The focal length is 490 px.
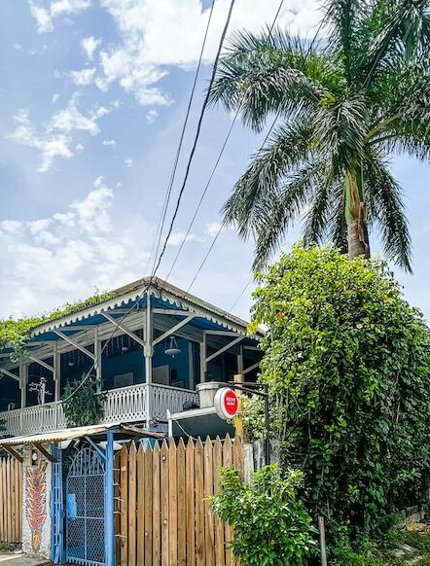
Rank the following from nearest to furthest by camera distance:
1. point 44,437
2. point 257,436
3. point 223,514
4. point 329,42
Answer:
point 223,514 < point 257,436 < point 44,437 < point 329,42

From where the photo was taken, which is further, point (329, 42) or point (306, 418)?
point (329, 42)

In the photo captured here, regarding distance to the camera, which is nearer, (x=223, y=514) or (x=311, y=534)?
(x=223, y=514)

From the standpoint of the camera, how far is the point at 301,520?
557 centimetres

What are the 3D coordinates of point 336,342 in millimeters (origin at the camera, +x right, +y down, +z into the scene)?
(1593, 812, 6505)

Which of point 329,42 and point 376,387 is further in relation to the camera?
point 329,42

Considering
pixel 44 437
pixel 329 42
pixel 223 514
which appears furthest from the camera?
pixel 329 42

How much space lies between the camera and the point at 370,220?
47.4ft

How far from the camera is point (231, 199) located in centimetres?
1337

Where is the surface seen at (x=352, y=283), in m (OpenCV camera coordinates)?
(1.90, 0.04, 6.95)

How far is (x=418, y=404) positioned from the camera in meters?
8.35

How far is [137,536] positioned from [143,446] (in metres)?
1.34

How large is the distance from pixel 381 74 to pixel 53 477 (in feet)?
36.6

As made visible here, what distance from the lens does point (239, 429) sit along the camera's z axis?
20.6 ft

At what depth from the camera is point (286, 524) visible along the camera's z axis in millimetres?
5482

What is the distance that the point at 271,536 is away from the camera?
17.9ft

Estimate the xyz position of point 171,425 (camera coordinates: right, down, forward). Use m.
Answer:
(-1.12, 3.72, 12.37)

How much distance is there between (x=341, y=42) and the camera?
12.1 metres

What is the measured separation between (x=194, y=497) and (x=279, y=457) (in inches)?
51.1

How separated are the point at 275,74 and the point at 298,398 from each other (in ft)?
26.1

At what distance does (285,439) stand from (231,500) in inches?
49.7

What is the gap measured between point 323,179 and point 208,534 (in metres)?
8.91

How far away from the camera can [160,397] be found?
1275 cm
